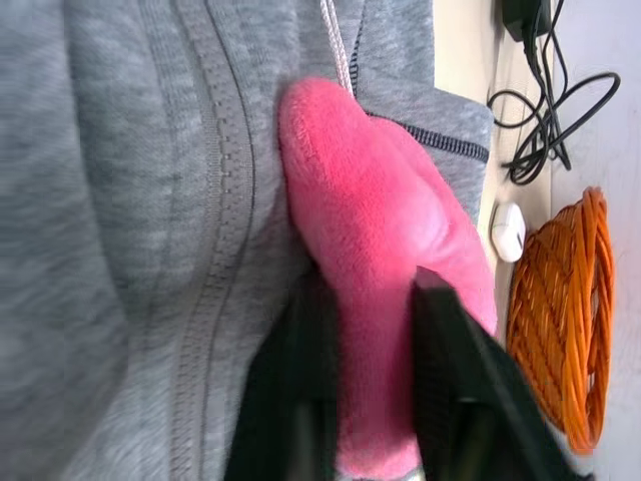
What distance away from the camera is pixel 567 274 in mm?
295

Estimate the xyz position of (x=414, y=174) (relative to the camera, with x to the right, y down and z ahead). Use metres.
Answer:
(0.023, -0.015, 0.093)

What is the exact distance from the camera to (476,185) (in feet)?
0.517

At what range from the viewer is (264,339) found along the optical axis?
0.226ft

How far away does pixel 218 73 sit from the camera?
0.277 ft

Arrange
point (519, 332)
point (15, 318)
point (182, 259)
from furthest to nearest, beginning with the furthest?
point (519, 332) > point (182, 259) > point (15, 318)

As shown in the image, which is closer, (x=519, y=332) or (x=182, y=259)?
(x=182, y=259)

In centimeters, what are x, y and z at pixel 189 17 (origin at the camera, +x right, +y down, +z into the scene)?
(-2.6, -4.6, 8.1)

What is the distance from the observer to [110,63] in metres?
0.066

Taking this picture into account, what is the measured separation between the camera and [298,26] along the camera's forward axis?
4.12 inches

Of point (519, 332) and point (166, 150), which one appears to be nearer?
point (166, 150)

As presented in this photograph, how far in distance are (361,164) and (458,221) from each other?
3.7 cm

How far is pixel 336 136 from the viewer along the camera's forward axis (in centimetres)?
8.6

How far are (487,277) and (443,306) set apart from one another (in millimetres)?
48

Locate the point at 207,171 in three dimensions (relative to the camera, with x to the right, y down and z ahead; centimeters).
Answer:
(-2.2, -1.4, 8.2)

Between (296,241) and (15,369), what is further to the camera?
(296,241)

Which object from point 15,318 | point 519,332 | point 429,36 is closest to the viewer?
point 15,318

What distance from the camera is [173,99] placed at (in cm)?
7.7

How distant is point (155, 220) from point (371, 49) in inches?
4.21

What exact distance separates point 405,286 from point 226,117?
0.052 m

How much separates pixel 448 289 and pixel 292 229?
4.0 centimetres

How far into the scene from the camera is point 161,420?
0.082 meters

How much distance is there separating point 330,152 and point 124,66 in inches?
1.64
